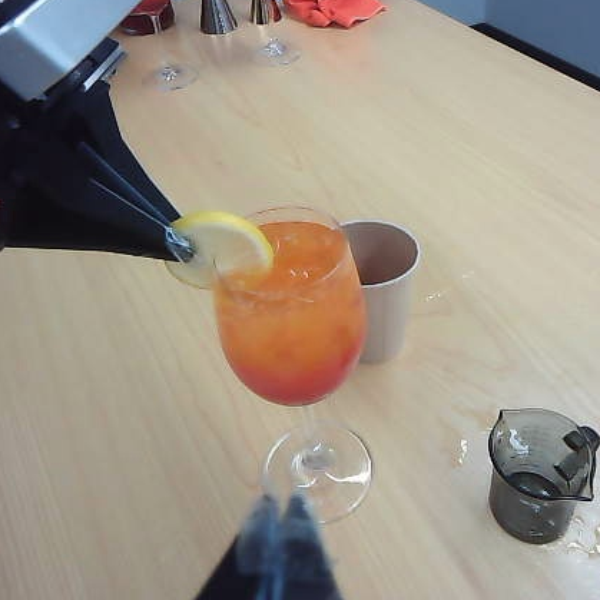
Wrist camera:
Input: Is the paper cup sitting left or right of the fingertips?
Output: right
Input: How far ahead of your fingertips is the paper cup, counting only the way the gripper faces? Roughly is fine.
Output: approx. 366 mm
